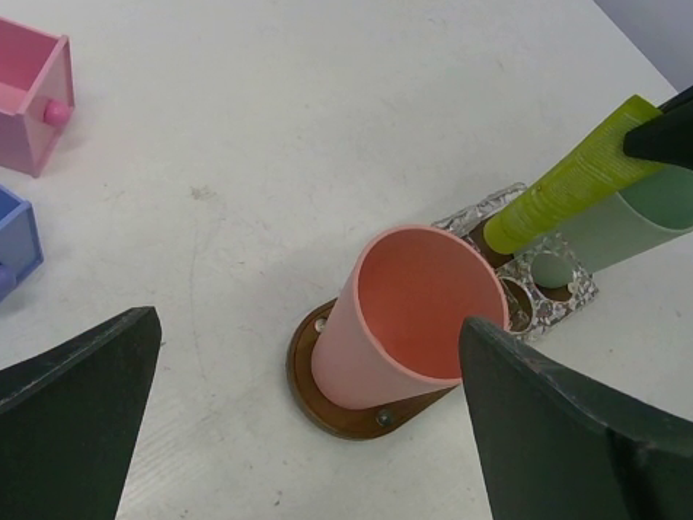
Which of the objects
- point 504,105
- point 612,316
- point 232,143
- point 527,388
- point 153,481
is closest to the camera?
point 527,388

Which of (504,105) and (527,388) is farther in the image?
(504,105)

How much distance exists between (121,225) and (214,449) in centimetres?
17.7

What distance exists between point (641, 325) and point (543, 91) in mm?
278

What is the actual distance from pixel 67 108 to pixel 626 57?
0.66 meters

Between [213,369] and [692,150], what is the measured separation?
31.2 cm

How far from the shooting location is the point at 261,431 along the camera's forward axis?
388 mm

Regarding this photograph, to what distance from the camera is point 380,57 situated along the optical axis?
1.924 ft

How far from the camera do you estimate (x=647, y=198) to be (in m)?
0.44

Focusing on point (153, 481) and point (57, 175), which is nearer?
point (153, 481)

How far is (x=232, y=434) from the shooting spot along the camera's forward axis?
38.0 cm

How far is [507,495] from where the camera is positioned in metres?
0.11

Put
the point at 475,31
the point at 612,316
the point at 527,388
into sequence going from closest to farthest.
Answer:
1. the point at 527,388
2. the point at 612,316
3. the point at 475,31

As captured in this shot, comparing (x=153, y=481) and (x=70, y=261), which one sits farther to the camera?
(x=70, y=261)

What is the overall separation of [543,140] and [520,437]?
1.840ft

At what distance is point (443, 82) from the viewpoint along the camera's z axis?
23.62 inches

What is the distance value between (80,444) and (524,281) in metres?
0.32

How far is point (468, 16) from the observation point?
2.179 feet

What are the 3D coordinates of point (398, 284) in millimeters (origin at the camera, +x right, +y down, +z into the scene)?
(32, 15, 354)

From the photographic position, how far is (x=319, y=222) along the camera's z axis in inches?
18.75

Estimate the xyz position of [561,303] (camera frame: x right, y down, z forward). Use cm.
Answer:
(14.2, 2.9, 38.3)

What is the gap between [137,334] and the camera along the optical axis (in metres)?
0.13

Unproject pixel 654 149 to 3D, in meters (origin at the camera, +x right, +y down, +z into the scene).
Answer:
(0.156, -0.056, 0.293)
